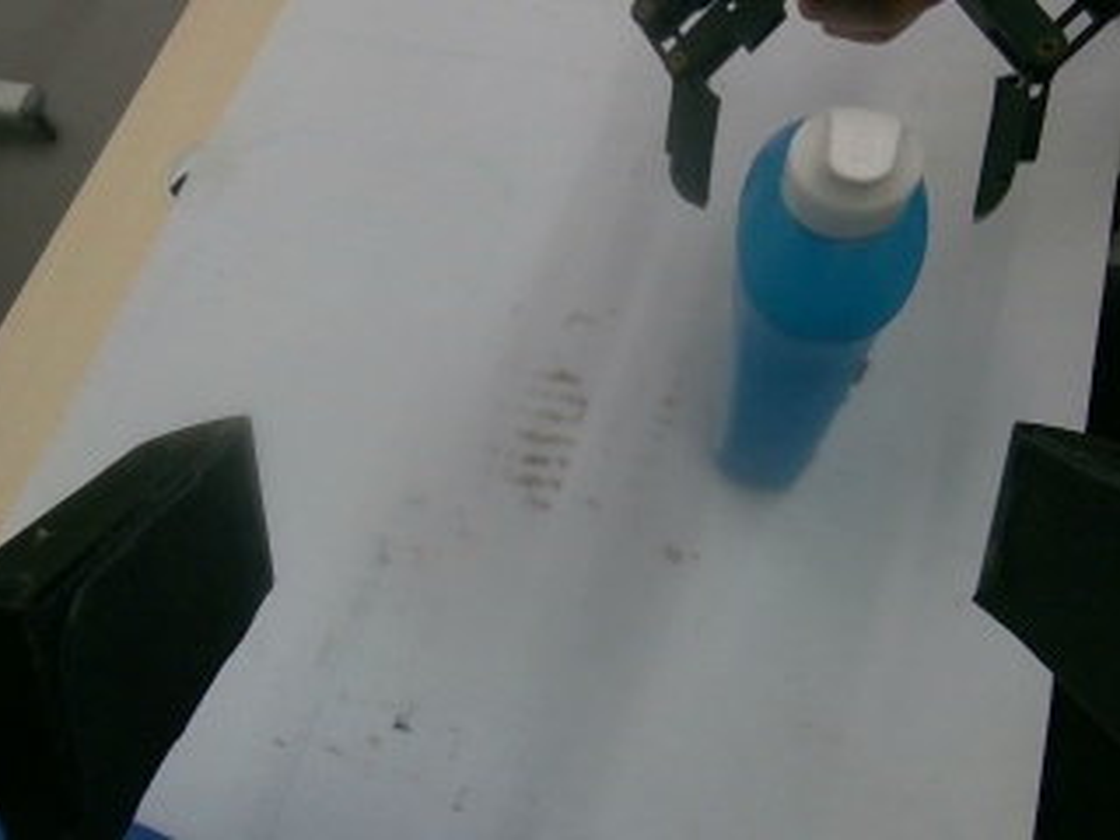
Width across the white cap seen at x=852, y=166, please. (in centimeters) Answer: Around 3.2 cm
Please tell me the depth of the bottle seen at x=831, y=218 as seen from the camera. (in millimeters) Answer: Around 191 mm
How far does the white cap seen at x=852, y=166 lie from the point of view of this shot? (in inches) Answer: Around 7.1 in
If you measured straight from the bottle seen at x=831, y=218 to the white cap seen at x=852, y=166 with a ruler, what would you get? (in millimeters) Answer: Around 15 mm
